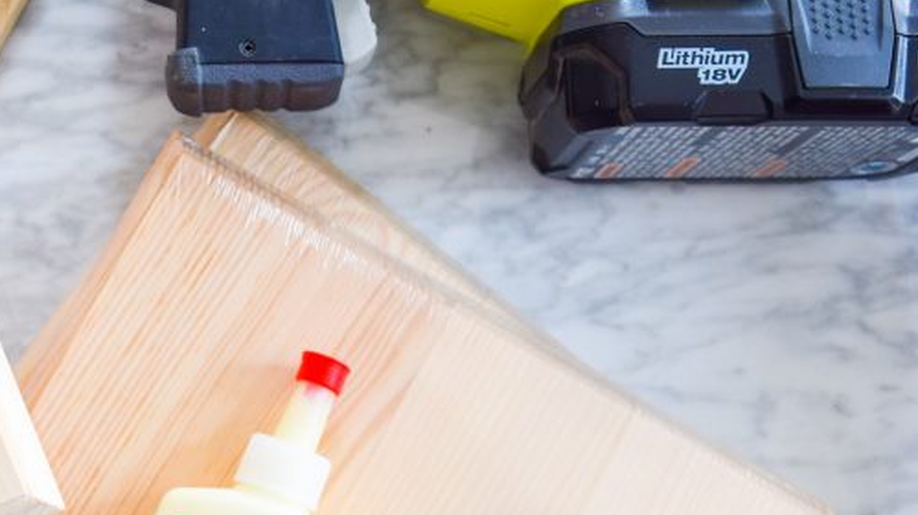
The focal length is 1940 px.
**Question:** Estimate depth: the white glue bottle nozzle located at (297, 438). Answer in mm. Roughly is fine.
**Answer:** 550 mm

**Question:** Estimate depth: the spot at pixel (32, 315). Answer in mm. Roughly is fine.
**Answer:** 628 mm

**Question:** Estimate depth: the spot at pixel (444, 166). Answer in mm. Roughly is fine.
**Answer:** 642 mm

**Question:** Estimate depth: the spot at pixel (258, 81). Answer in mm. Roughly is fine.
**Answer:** 589 mm

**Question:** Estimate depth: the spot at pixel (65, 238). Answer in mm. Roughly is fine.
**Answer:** 629 mm

